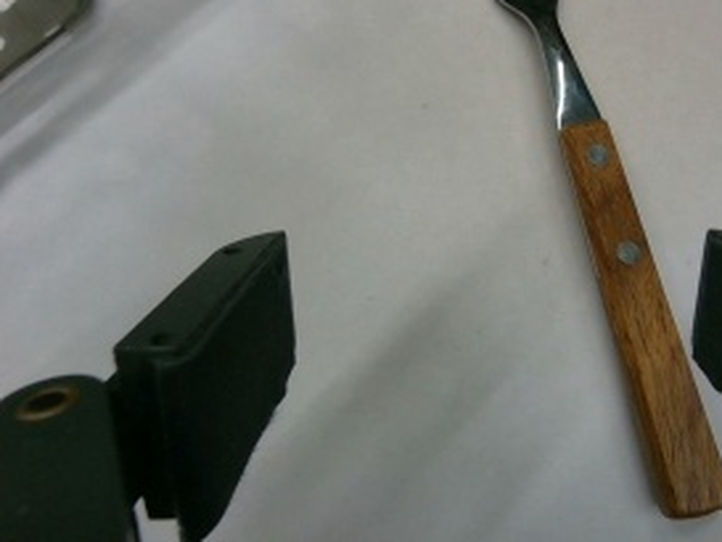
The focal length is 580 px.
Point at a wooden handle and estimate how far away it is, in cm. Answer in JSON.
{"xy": [694, 482], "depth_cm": 12.7}
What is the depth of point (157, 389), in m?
0.062
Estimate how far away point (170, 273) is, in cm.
14.6
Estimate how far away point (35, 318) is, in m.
0.140
